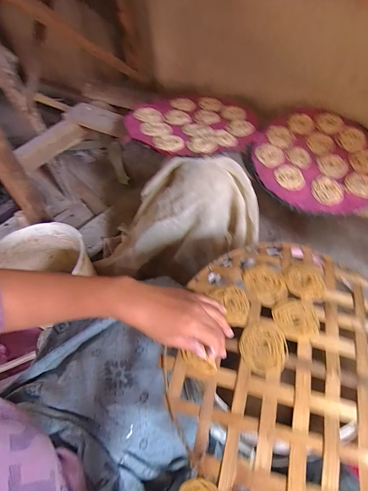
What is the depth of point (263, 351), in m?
0.401
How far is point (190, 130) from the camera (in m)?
0.745
